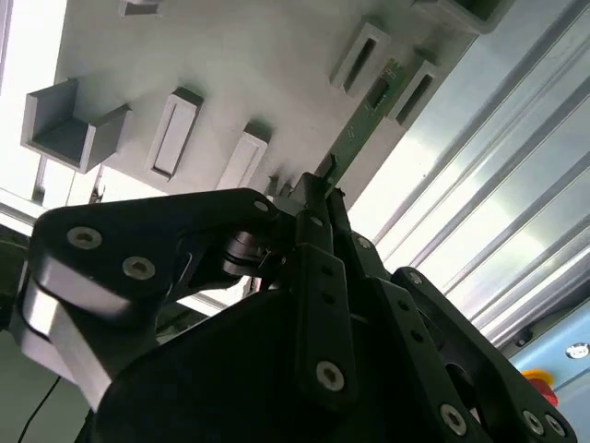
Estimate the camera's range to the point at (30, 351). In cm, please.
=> 8.2 cm
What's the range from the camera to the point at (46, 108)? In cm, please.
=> 20.5 cm
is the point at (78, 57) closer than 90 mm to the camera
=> no
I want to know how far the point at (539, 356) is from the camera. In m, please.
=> 0.290 m
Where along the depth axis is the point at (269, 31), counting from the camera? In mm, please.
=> 202 mm
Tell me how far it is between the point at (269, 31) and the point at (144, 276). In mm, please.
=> 174 mm
